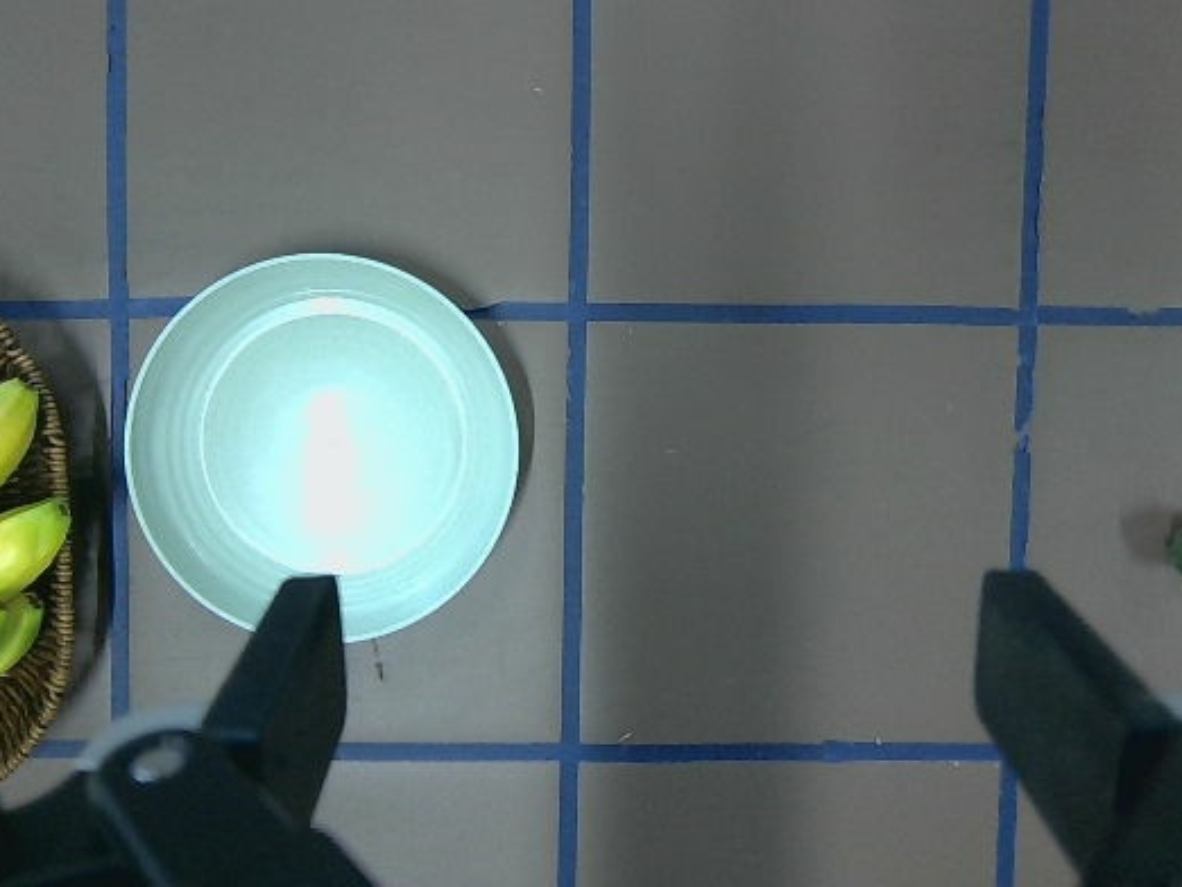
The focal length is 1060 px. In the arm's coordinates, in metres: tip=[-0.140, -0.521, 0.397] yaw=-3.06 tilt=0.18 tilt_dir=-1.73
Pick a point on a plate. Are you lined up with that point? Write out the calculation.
Plate: pixel (324, 424)
Where the gripper would land: (589, 392)
Error right in the image ≈ -0.137 m
Error up in the image ≈ -0.015 m
Image right, in the arm's axes = (cos(yaw), sin(yaw)) = (cos(-3.06), sin(-3.06)) = (-0.997, -0.082)
Image up, in the arm's axes = (-sin(yaw), cos(yaw)) = (0.082, -0.997)
Move = error right * image right + error up * image up = -0.137 * (-0.997, -0.082) + (-0.015) * (0.082, -0.997) = (0.135, 0.026) m
Target = tip + move = (-0.140, -0.521) + (0.135, 0.026) = (-0.005, -0.495) m
Length of the move = sqrt(0.135^2 + 0.026^2) = 0.137 m
Lined up (within 0.02 m)? 0.137 >= 0.02, so no
